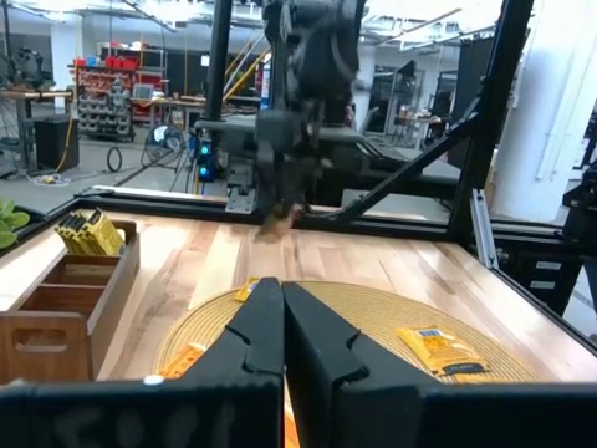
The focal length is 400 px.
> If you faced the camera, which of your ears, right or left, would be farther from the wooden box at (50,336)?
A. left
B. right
A.
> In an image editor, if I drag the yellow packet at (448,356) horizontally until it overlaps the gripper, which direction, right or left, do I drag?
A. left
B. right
A.
